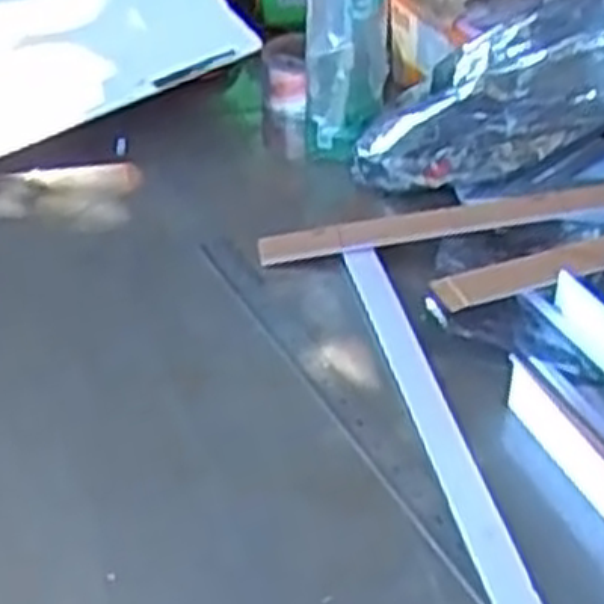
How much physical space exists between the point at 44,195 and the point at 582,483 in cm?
56.2

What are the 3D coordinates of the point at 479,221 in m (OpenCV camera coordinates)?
(0.157, -0.072, 0.977)

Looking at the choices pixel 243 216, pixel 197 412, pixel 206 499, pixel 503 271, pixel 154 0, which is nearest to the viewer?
pixel 206 499

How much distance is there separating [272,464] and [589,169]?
0.521 metres

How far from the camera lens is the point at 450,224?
3.181 feet

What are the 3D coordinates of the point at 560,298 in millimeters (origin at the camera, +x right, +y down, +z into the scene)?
(206, -3, 876)

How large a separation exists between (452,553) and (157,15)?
2.259ft

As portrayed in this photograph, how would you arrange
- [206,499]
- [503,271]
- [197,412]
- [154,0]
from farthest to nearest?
[154,0], [503,271], [197,412], [206,499]

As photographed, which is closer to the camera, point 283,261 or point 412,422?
point 412,422

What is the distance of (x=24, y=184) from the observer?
3.453 feet

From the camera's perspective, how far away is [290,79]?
3.814 feet

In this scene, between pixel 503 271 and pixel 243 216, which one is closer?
pixel 503 271

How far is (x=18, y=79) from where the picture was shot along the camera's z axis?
1154 millimetres

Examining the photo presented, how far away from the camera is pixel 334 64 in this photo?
3.324 feet

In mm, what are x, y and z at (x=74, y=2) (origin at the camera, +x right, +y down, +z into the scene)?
(-260, -343, 1276)

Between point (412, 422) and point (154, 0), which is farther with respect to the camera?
point (154, 0)

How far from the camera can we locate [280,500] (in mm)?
742

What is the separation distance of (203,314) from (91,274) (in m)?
0.119

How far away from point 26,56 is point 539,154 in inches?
21.39

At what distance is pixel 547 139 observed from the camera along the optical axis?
1.021 metres

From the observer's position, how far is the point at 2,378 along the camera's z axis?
2.784 feet

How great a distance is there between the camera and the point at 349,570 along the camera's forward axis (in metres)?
0.696

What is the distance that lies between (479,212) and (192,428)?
1.138ft
